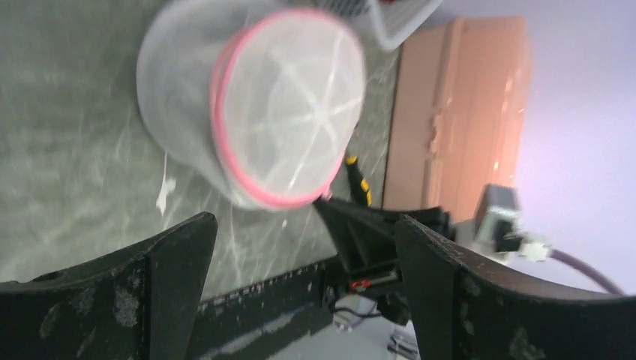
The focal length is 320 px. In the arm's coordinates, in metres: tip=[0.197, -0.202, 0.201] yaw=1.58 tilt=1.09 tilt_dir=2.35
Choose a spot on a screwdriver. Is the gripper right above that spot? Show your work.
Screwdriver: pixel (358, 185)
Spot straight below the gripper: (114, 170)
Gap right in the picture: about 0.364 m
Gap up in the picture: about -0.074 m
Picture right, in the arm's axes = (cos(yaw), sin(yaw)) = (cos(1.58), sin(1.58)) = (-0.009, 1.000)
Picture up, in the arm's axes = (-sin(yaw), cos(yaw)) = (-1.000, -0.009)
Move = gap right * picture right + gap up * picture up = 0.364 * (-0.009, 1.000) + (-0.074) * (-1.000, -0.009) = (0.071, 0.365) m
Target = tip + move = (0.197, -0.202) + (0.071, 0.365) = (0.268, 0.163) m
Length of the move = sqrt(0.071^2 + 0.365^2) = 0.372 m
Lined up (within 0.02 m)? 0.372 >= 0.02, so no
